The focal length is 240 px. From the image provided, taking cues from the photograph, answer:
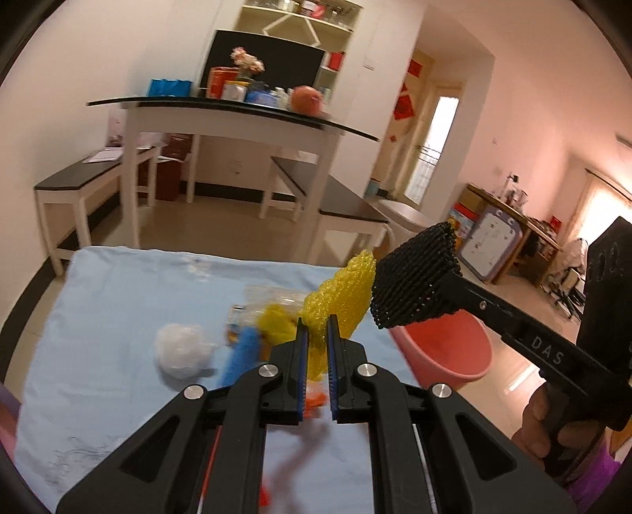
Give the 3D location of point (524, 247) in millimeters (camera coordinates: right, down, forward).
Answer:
(3161, -200, 2685)

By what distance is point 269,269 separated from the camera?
0.396 meters

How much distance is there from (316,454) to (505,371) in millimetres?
1547

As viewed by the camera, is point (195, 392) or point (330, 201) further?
point (330, 201)

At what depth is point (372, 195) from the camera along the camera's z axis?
317.4cm

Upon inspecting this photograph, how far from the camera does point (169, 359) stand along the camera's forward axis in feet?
0.629

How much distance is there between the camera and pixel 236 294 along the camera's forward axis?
0.342 meters

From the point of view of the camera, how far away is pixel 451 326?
1.465 feet

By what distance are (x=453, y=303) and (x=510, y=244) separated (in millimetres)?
2368

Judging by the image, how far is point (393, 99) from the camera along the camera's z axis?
1611 millimetres

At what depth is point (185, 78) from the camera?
1.152m

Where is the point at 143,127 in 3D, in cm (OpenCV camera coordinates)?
(-48.2, -37.0, 47.2)

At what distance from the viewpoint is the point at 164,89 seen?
109.1 cm

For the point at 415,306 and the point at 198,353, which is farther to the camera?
the point at 198,353

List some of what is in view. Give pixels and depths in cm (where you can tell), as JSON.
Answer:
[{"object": "clear wrapper", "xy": [273, 297]}, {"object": "blue cloth", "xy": [119, 316], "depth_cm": 23.0}, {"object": "white crumpled wad", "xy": [182, 350], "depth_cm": 19.9}, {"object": "cluttered desk", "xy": [510, 222], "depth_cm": 176.3}, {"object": "pink bin", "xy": [446, 348], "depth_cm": 45.1}, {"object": "yellow foam net sleeve", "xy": [342, 301]}]

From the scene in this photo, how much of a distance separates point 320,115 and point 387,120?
155.6 cm

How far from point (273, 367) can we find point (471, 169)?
288.5cm
